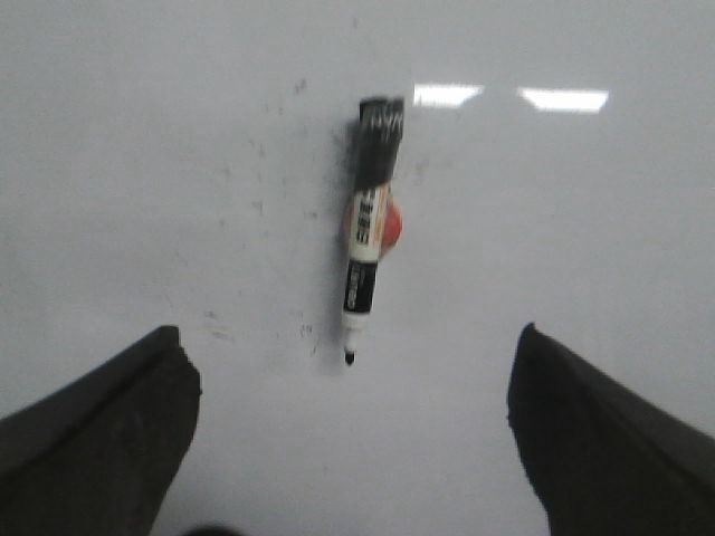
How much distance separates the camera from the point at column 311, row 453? 314 millimetres
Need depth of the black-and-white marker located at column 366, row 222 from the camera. 260 millimetres
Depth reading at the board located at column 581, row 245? 287 millimetres
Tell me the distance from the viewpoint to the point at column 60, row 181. 286 millimetres
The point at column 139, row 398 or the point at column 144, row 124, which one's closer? the point at column 139, row 398
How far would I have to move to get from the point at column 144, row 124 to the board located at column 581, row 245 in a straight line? 233 millimetres
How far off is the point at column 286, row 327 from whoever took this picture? 299 millimetres
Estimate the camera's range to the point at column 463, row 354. 301 millimetres
